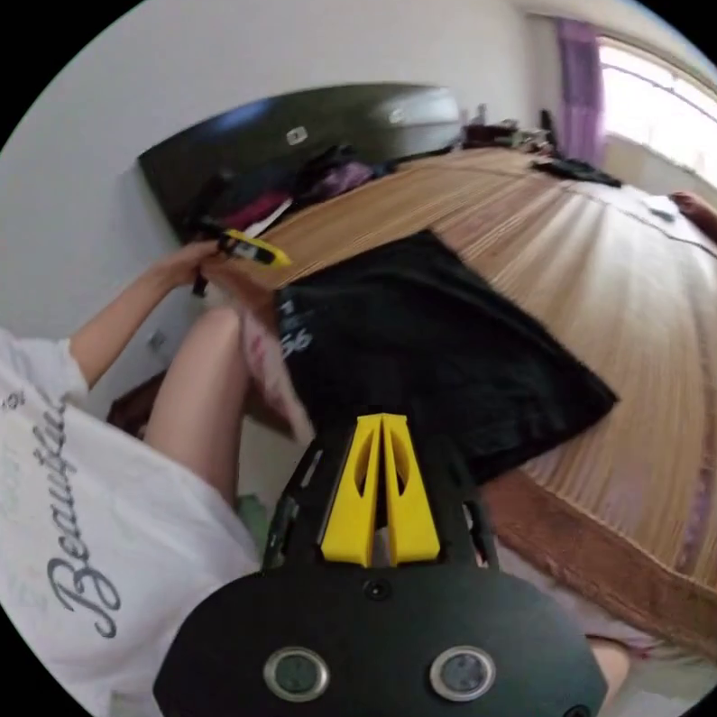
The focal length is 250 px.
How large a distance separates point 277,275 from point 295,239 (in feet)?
0.607

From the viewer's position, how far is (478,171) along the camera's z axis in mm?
828

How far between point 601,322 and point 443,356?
27.4 cm

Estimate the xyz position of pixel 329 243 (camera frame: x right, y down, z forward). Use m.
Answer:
(-0.075, -0.288, 0.611)

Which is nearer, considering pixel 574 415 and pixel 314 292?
pixel 574 415

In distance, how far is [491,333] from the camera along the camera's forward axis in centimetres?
30.5

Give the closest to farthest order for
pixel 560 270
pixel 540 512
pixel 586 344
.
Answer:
pixel 540 512, pixel 586 344, pixel 560 270

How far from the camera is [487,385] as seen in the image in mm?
264

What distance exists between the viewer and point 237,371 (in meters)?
0.481

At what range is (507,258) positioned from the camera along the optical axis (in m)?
0.422

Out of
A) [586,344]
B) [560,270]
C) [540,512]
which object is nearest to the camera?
[540,512]

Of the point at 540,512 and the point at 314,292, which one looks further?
the point at 314,292

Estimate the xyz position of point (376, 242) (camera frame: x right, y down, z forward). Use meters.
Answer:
(0.038, -0.270, 0.560)

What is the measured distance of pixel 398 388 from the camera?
0.293 meters

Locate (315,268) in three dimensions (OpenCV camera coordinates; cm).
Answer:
(-9.7, -20.0, 54.7)

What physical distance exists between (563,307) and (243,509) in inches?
28.94

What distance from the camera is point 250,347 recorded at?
491 mm

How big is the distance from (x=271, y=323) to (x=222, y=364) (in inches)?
4.88

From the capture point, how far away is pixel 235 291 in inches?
22.96

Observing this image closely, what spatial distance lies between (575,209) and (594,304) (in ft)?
1.648

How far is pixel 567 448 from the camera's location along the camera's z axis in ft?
0.650

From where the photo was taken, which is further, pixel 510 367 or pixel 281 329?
pixel 281 329

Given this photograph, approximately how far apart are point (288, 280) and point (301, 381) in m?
0.295
